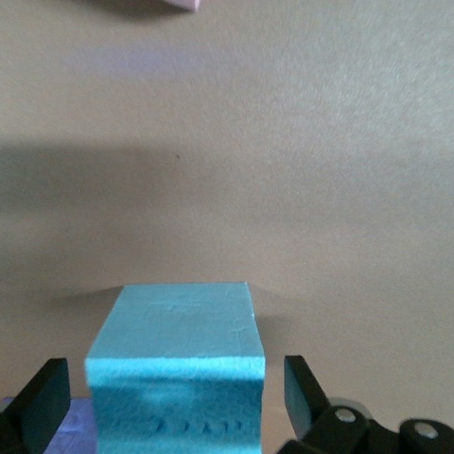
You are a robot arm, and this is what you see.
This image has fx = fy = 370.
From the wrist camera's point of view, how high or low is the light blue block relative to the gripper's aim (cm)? up by 2.4 cm
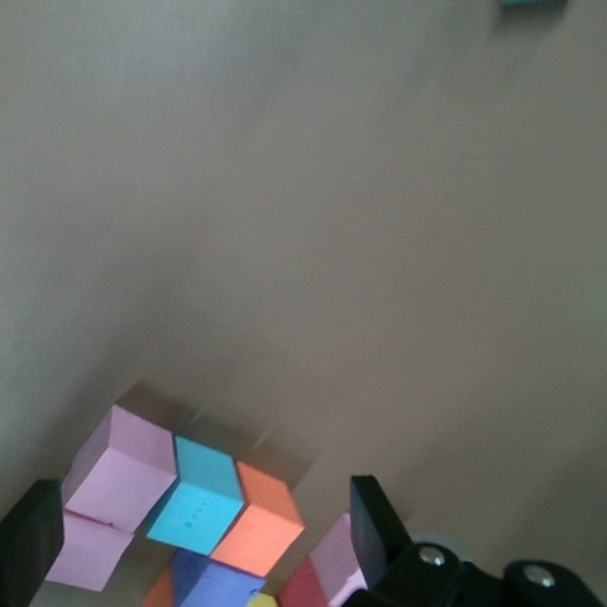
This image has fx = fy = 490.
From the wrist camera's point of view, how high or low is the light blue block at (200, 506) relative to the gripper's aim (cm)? down by 12.5 cm
